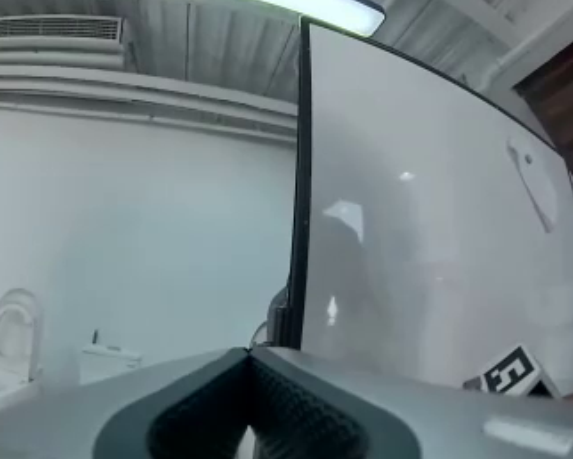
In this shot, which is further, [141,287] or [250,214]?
[250,214]

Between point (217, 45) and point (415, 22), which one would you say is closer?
point (415, 22)

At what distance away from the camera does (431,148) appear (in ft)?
1.628

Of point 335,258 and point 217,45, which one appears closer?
point 335,258

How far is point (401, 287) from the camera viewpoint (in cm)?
40.5

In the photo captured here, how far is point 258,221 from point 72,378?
1832 mm

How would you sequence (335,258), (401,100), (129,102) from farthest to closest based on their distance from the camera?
(129,102), (401,100), (335,258)

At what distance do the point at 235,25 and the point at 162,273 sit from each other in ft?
5.926

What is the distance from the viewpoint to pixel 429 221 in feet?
1.483

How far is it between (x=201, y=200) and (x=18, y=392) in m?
1.775

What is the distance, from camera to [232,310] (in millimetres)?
1912

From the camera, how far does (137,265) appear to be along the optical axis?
1722 mm

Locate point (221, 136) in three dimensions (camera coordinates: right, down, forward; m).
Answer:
(-0.541, -0.801, 2.151)

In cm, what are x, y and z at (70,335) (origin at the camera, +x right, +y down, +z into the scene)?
(-146.6, 78.3, 144.6)

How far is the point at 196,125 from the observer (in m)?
1.977

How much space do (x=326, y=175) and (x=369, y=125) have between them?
0.143m

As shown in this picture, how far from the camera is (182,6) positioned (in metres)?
1.280

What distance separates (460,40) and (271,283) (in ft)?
7.301

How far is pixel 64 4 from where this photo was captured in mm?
1050

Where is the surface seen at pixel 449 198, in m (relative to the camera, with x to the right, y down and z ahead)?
(0.310, -0.054, 0.484)

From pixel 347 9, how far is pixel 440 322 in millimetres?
1375

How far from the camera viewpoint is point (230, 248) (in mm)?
1999

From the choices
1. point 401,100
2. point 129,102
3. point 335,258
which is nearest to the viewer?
point 335,258
